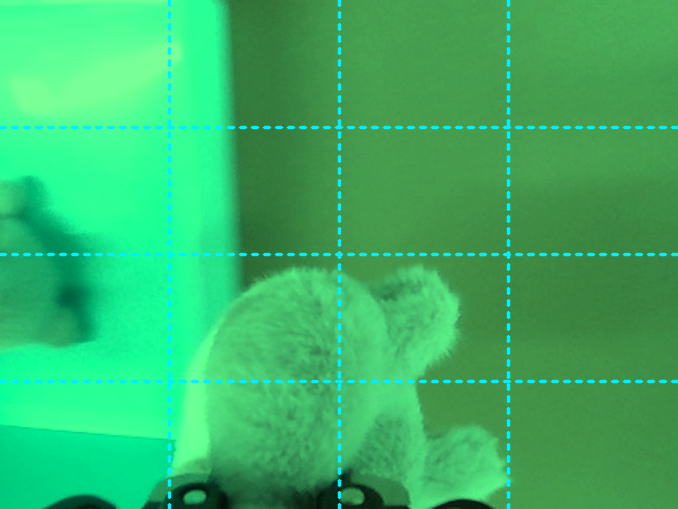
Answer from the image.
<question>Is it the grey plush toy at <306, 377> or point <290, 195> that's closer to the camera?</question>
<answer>The grey plush toy at <306, 377></answer>
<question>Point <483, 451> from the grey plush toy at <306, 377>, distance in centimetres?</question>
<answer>9.1 cm</answer>
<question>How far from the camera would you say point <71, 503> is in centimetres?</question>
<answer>11.6 cm</answer>
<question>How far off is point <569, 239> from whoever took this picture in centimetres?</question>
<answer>37.6 cm</answer>
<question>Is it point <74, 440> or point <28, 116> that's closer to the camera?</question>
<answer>Point <28, 116></answer>
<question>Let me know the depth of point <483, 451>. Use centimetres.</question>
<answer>19.6 cm</answer>
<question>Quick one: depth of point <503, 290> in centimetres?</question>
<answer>39.0 cm</answer>
